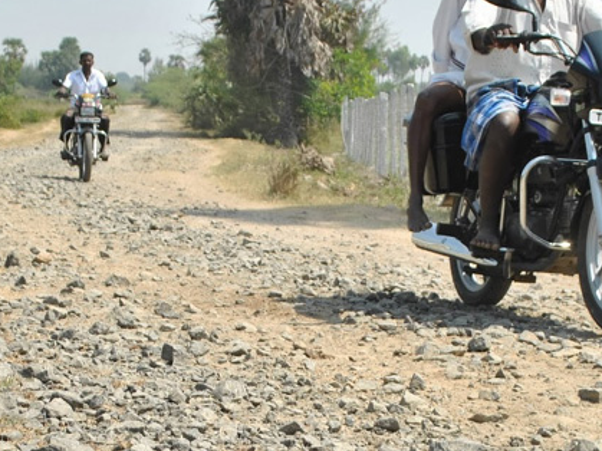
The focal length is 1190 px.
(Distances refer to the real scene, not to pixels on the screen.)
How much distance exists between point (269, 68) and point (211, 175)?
53.4ft

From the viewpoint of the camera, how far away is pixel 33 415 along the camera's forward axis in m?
4.08

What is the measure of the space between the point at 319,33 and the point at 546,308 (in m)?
29.6

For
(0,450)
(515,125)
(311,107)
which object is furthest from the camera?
(311,107)

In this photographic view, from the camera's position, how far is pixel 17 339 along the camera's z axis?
5284 mm

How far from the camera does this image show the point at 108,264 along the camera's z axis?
8.06 m

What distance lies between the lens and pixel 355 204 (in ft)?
50.1

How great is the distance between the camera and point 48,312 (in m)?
5.90

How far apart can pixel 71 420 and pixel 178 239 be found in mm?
5642

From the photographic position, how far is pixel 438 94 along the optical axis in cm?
646

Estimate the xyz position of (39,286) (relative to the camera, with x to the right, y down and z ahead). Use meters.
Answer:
(-1.50, 0.35, 6.87)

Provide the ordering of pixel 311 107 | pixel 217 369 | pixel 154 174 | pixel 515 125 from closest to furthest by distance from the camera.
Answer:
1. pixel 217 369
2. pixel 515 125
3. pixel 154 174
4. pixel 311 107

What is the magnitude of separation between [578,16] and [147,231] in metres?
4.85

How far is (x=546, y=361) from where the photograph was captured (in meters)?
5.15

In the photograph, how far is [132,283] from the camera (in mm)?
7130

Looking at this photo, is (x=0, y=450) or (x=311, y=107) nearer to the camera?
(x=0, y=450)

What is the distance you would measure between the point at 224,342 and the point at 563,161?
186 cm

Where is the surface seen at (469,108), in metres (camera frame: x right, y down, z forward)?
(0.88, -0.61, 6.29)

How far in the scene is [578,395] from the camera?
453 cm

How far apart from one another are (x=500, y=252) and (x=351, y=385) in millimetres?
1609

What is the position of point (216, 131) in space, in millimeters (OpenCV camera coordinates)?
(-2848, -3156, 40469)

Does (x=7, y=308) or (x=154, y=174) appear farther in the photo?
(x=154, y=174)
